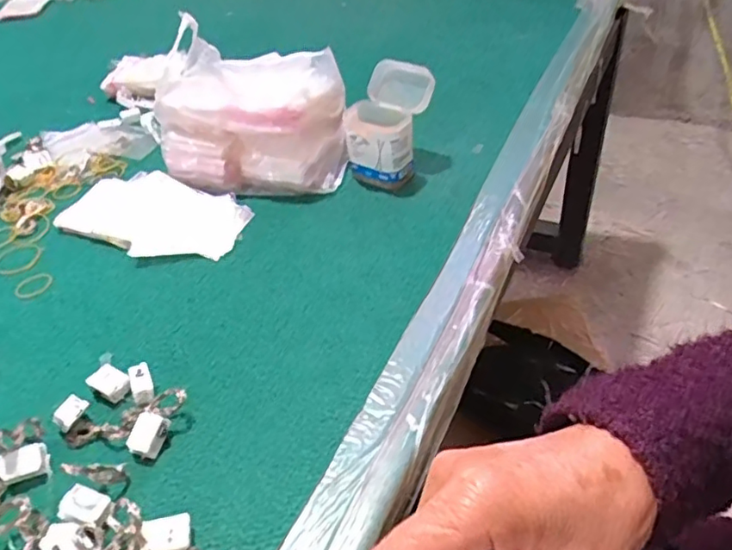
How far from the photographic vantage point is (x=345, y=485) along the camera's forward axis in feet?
1.217

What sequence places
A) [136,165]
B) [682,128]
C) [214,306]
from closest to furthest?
[214,306] < [136,165] < [682,128]

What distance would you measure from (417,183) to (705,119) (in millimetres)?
1507

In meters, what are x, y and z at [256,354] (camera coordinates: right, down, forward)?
(-0.085, 0.062, 0.459)

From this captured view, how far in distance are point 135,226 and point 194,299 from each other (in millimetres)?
117

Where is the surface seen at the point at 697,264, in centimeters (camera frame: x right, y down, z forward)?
(73.8, -2.4, 132.1)

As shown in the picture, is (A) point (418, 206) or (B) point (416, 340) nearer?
(B) point (416, 340)

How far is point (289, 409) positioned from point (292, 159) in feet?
0.879

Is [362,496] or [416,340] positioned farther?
[416,340]

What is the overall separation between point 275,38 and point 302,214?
55.3 centimetres

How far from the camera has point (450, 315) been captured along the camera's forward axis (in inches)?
18.48

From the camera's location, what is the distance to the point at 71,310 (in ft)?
1.688

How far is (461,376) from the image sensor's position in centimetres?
44.4

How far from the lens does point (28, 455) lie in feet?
1.278

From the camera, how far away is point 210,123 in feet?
1.966

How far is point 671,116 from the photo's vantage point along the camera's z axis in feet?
6.007

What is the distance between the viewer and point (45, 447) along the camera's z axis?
1.326 ft

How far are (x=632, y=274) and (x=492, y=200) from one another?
2.991ft

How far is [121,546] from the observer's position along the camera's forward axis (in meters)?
0.345

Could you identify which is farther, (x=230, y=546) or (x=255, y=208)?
(x=255, y=208)

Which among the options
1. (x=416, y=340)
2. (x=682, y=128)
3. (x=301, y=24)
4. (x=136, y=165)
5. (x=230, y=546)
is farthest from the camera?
(x=682, y=128)

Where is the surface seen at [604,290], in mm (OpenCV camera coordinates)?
(528, 35, 1312)

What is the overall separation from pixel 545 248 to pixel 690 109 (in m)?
0.840
